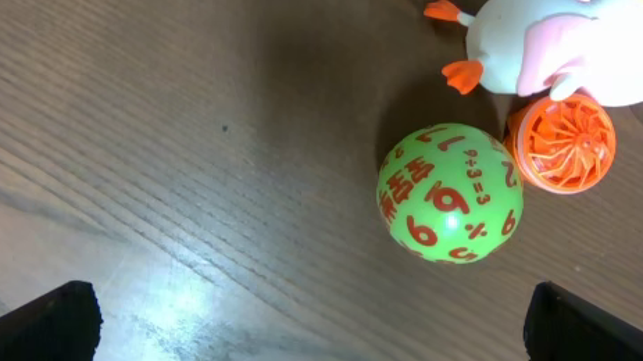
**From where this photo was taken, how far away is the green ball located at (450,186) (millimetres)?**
186 mm.

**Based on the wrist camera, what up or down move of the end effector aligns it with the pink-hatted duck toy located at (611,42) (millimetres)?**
Up by 25 mm.

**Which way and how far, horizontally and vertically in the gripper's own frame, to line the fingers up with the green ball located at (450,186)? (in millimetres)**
Right by 61 mm, down by 24 mm.

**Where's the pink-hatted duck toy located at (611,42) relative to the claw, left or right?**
Right.

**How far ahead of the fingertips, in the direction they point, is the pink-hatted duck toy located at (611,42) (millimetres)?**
136 mm.

